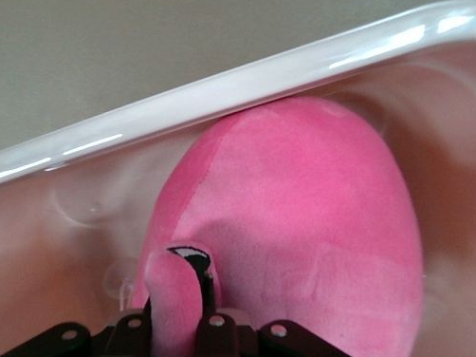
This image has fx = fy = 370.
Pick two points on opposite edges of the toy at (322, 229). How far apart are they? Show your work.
True size ≈ 12.6 cm
Edges: (164, 185), (421, 257)
Size in the image = sqrt((421 - 164)^2 + (257 - 185)^2) = 267 px
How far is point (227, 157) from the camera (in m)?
0.172
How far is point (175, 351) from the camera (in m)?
0.107
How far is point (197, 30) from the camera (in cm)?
26.1
